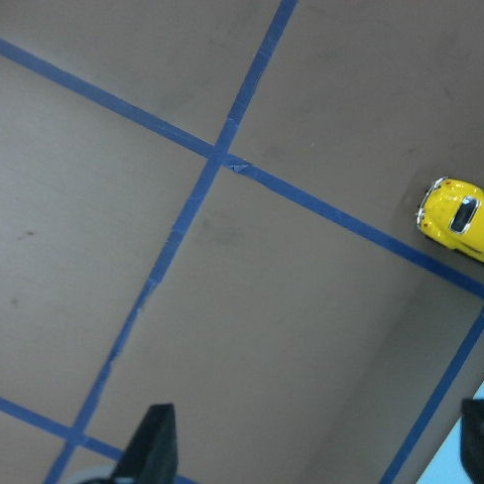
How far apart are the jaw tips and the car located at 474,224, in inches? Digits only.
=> 8.4
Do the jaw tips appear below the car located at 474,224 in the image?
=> yes
